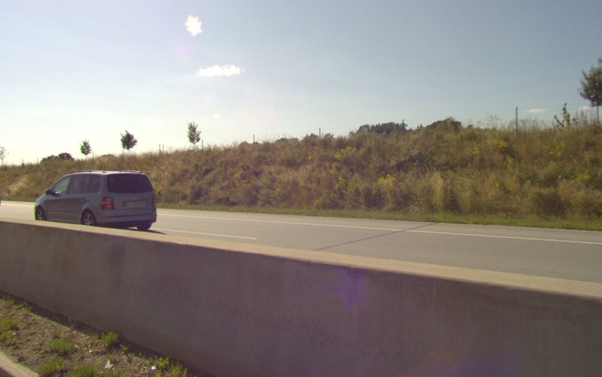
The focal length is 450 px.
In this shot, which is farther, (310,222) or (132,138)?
(132,138)

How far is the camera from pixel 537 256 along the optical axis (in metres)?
7.92

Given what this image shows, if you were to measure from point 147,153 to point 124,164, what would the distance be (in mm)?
2992

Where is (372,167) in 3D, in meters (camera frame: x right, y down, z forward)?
(3.42, -0.99, 22.28)

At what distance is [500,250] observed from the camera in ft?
28.0

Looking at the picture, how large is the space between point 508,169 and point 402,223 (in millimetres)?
7263

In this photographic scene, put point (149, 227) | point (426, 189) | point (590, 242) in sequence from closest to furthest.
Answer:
point (149, 227)
point (590, 242)
point (426, 189)

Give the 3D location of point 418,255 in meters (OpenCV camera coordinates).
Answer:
(1.95, 1.09, 7.82)

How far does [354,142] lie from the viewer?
82.5ft

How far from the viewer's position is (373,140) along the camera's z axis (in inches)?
960

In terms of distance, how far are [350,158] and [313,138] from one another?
3701 millimetres

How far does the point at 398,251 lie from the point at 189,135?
35.7m

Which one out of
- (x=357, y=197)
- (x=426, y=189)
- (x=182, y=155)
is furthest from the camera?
(x=182, y=155)

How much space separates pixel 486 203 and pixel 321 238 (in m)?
9.38

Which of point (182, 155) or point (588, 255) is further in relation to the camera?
point (182, 155)

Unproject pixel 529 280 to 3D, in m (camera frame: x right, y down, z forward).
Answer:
(1.08, 0.42, 2.28)

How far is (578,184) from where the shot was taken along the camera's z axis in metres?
16.6

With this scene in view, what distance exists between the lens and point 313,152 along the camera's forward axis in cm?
2549

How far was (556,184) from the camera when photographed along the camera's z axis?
17433 mm

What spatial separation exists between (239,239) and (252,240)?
324 mm

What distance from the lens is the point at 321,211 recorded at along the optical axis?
1778 cm

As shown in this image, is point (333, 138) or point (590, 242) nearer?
point (590, 242)

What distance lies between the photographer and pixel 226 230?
8.99 meters
